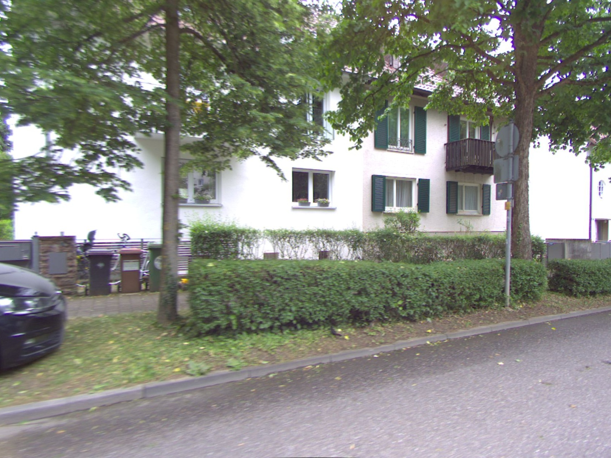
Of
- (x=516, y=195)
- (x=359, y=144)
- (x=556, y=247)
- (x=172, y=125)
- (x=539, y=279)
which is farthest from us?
(x=556, y=247)

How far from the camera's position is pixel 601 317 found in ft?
21.9

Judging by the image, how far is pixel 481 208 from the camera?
56.9 feet

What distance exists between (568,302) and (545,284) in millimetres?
1070

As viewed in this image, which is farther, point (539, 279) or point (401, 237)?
point (401, 237)

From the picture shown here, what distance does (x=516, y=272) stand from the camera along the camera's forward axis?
7.00 metres

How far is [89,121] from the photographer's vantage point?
4.50 meters

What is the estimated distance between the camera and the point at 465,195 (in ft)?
56.1

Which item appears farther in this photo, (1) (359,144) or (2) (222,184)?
(2) (222,184)

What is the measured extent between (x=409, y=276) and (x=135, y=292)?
553 cm

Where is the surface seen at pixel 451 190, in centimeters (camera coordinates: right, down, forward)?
(643, -164, 1631)

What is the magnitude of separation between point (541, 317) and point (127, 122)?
7.10 m

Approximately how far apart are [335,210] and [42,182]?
32.9 ft

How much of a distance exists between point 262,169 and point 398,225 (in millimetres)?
5289

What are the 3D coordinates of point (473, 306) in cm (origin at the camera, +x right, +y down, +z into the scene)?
(302, 134, 666)

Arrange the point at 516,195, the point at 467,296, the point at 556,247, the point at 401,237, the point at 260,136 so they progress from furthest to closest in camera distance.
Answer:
1. the point at 556,247
2. the point at 401,237
3. the point at 516,195
4. the point at 467,296
5. the point at 260,136

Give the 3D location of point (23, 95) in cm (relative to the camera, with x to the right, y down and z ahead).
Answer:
(-269, -122, 369)

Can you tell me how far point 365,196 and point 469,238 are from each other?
13.1 feet

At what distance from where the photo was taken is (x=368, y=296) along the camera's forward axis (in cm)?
545

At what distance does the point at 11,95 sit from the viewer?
348 cm

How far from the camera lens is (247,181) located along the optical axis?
39.0 feet

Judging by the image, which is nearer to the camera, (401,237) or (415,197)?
(401,237)

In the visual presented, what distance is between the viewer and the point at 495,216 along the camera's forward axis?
17.9m
